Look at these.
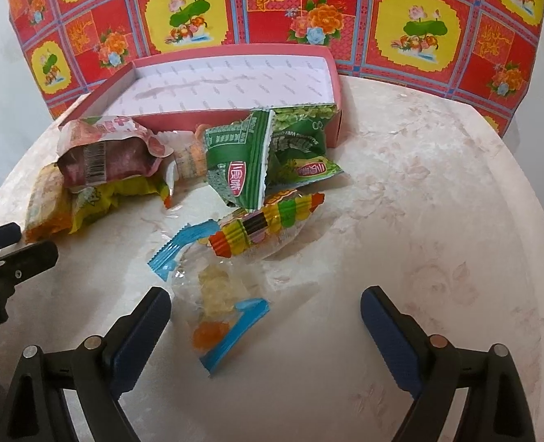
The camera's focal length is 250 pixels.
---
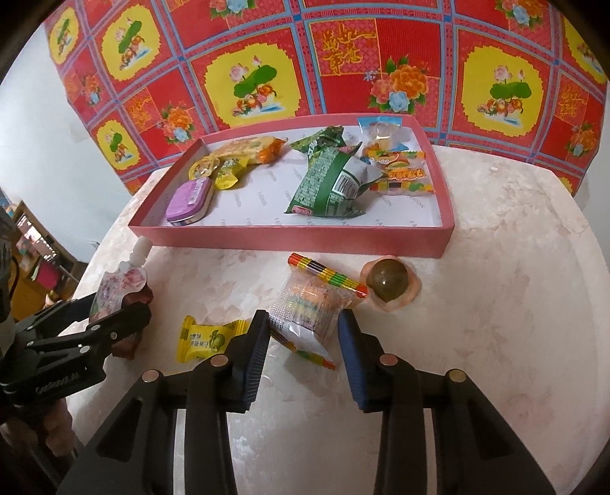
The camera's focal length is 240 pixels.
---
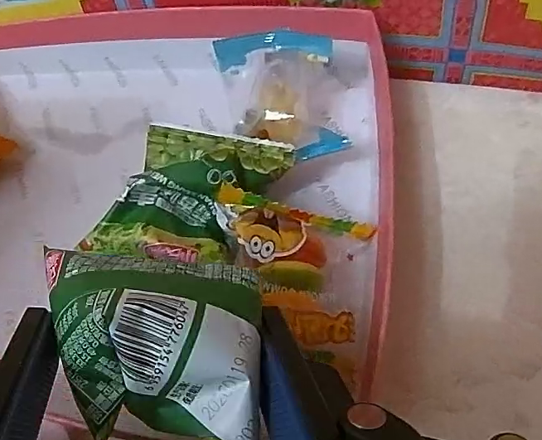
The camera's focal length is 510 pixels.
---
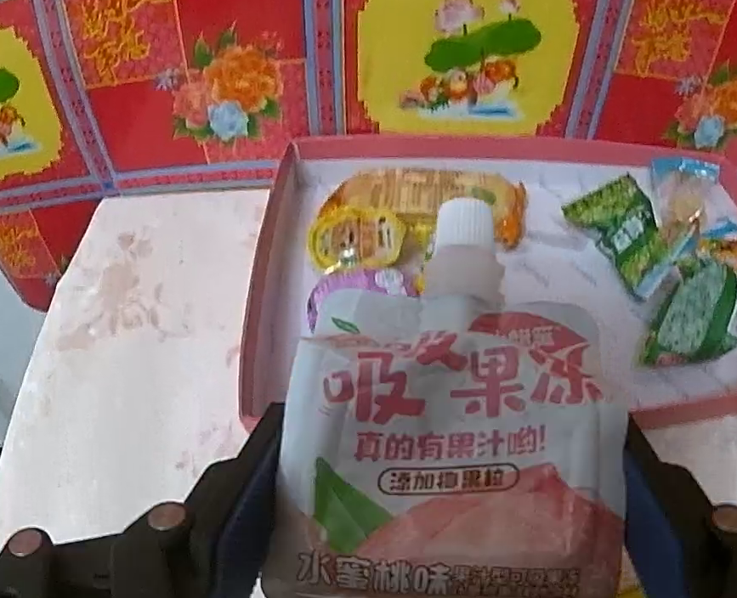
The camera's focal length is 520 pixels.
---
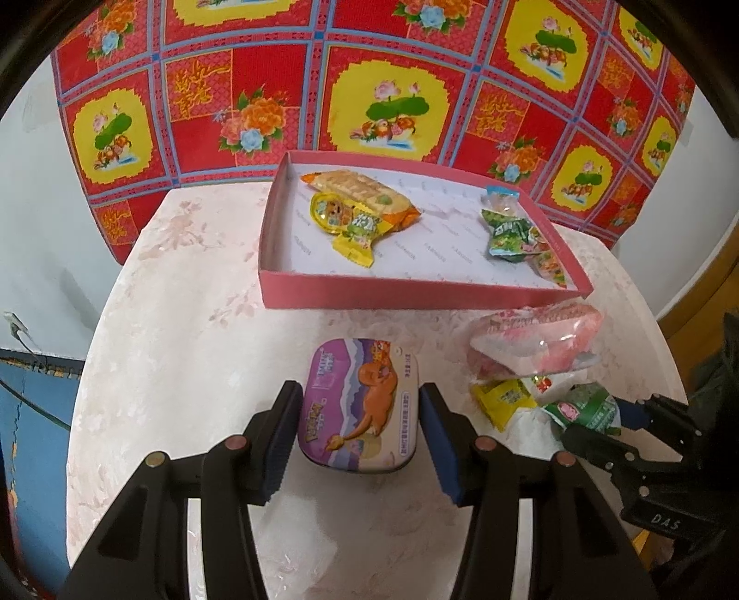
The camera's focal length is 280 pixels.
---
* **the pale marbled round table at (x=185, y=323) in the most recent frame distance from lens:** 15.2 cm.
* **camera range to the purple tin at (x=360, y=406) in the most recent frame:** 10.6 cm.
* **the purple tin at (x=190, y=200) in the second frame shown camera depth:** 20.7 cm.
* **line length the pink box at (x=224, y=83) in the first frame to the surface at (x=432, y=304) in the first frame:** 28.7 cm.
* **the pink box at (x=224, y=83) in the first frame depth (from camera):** 25.7 cm.
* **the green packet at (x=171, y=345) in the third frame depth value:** 9.8 cm.
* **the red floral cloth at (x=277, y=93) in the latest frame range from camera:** 18.8 cm.
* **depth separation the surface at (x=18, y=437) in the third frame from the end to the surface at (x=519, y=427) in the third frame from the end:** 6.1 cm.
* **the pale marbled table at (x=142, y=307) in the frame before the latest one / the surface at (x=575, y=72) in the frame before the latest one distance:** 26.1 cm.
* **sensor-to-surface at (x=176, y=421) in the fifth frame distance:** 11.8 cm.
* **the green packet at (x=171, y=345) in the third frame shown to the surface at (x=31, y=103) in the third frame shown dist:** 18.6 cm.
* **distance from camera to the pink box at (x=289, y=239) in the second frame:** 15.3 cm.
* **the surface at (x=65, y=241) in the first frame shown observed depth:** 14.0 cm.
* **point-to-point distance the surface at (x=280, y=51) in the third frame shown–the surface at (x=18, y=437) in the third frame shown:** 16.6 cm.
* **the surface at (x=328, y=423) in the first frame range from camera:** 8.4 cm.
